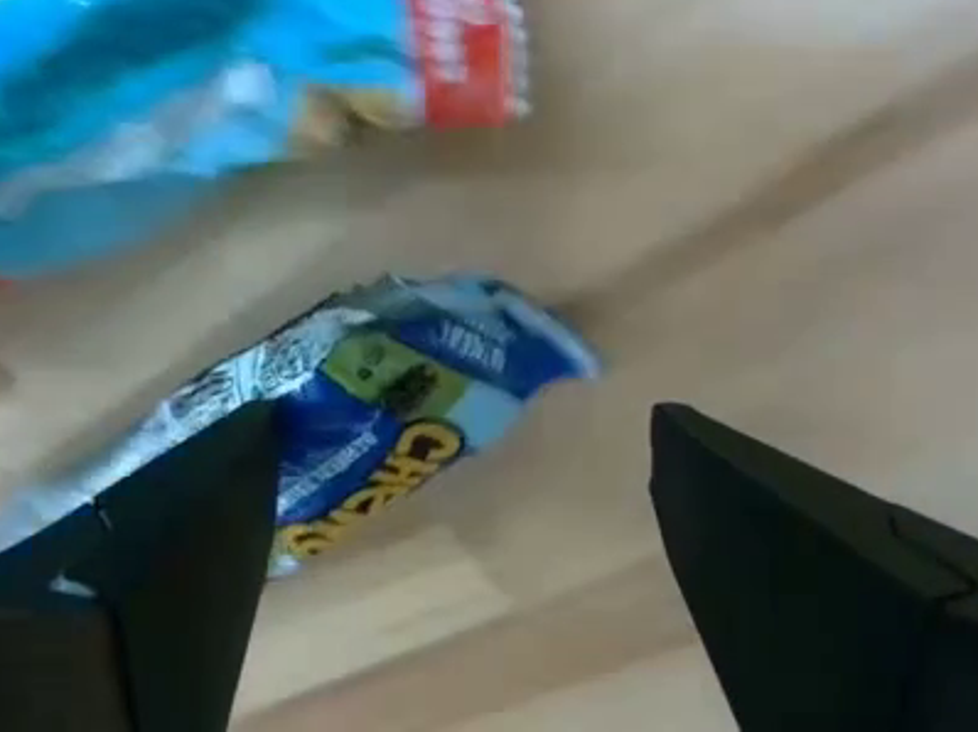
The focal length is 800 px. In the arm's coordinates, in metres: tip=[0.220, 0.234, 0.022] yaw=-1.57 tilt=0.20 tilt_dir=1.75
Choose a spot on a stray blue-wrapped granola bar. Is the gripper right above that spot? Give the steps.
Stray blue-wrapped granola bar: at (399, 374)
Where the gripper would land: (466, 436)
Error right in the image ≈ -0.008 m
Error up in the image ≈ 0.012 m
Image right, in the arm's axes = (cos(yaw), sin(yaw)) = (cos(-1.57), sin(-1.57)) = (0.001, -1.000)
Image up, in the arm's axes = (-sin(yaw), cos(yaw)) = (1.000, 0.001)
Move = error right * image right + error up * image up = -0.008 * (0.001, -1.000) + 0.012 * (1.000, 0.001) = (0.012, 0.008) m
Target = tip + move = (0.220, 0.234) + (0.012, 0.008) = (0.232, 0.242) m
Distance to move = sqrt(0.012^2 + 0.008^2) = 0.014 m
Lined up (within 0.02 m)? 0.014 < 0.02, so yes
